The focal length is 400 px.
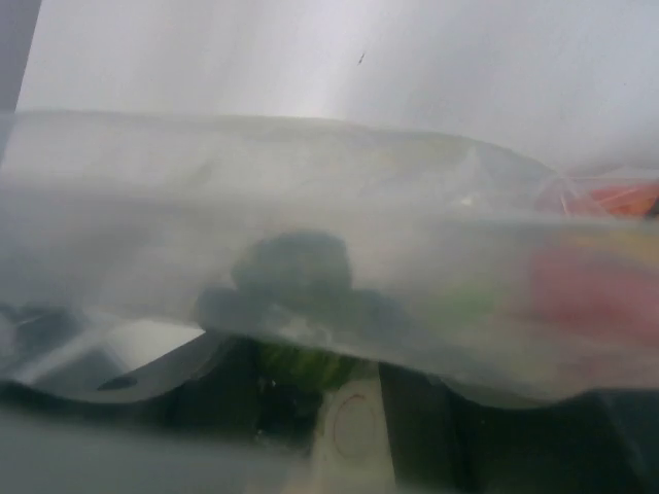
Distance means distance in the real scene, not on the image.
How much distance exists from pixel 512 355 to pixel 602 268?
5.2cm

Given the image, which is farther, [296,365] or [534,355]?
[534,355]

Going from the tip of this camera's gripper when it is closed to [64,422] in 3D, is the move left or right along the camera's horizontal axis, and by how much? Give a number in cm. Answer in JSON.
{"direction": "left", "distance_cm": 2.3}

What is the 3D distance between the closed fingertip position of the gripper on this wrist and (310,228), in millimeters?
78

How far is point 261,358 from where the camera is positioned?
0.436 ft

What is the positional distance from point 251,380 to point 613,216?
0.153 metres

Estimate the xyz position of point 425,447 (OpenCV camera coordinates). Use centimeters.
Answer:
(1.9, 3.8, 7.7)

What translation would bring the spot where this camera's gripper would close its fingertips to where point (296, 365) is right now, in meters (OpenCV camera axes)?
(-0.008, 0.019, -0.013)

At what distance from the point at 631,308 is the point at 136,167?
294mm

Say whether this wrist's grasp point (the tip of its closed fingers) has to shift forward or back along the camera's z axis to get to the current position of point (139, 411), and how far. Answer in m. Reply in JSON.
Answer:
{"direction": "back", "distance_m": 0.101}

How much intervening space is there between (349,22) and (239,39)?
79 mm

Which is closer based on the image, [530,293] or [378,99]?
[530,293]

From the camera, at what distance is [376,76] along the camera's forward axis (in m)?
0.211

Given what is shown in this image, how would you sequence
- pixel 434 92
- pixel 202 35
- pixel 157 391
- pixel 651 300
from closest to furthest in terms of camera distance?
1. pixel 157 391
2. pixel 651 300
3. pixel 434 92
4. pixel 202 35

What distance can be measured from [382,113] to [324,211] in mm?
59

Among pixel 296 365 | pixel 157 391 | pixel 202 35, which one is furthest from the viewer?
pixel 202 35

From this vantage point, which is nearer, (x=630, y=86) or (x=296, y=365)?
(x=296, y=365)

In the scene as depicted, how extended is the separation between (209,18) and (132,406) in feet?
0.943

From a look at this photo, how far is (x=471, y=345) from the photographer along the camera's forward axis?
7.23 inches

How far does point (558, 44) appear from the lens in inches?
6.71

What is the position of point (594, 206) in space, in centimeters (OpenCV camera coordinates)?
(10.9, -1.8, 16.4)

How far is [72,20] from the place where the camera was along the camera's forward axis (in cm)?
35.0

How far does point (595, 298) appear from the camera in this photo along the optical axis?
0.539ft

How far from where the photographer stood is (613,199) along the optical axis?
16.1 centimetres

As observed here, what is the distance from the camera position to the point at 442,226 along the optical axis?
19.4 cm

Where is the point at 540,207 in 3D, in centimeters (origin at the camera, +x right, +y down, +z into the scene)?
(9.2, -1.9, 17.5)

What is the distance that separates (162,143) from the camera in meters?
0.286
